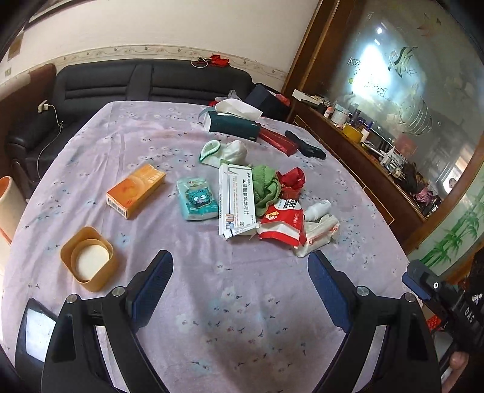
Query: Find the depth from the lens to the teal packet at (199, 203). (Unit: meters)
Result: approx. 0.278 m
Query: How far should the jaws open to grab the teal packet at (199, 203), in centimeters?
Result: approx. 5.3 cm
